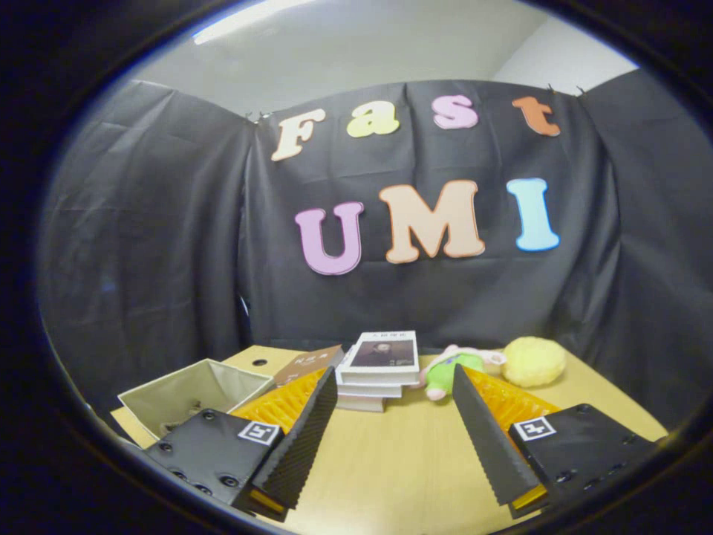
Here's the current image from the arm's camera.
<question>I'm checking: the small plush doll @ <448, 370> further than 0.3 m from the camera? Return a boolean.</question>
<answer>true</answer>
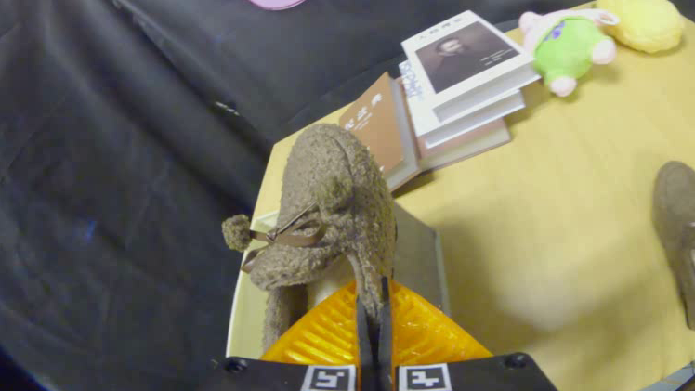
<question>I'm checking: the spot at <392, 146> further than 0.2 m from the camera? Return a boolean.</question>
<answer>true</answer>
